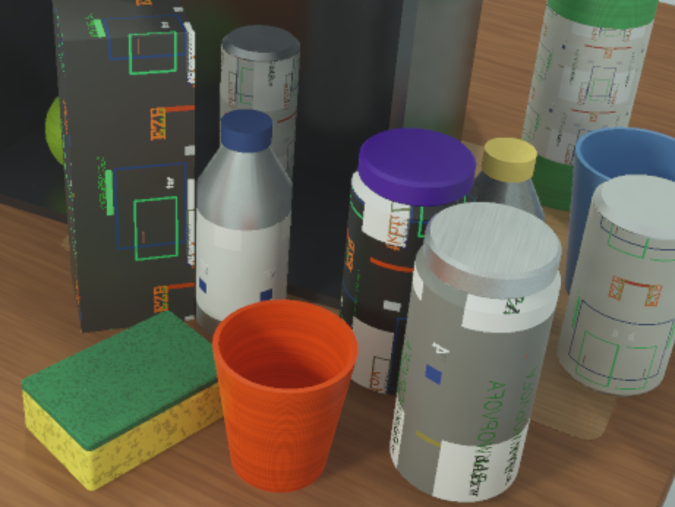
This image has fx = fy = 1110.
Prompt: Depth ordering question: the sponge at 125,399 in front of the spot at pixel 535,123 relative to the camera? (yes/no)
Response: yes

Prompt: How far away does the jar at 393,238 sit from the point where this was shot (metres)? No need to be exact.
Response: 0.60 m

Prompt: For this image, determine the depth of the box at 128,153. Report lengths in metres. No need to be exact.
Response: 0.63 m

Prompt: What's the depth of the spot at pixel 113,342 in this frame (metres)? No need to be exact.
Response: 0.63 m

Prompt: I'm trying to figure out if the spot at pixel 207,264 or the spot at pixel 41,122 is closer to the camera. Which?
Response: the spot at pixel 207,264

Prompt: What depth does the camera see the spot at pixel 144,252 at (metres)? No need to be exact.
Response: 0.67 m

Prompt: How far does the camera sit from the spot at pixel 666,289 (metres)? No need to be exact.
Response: 0.64 m

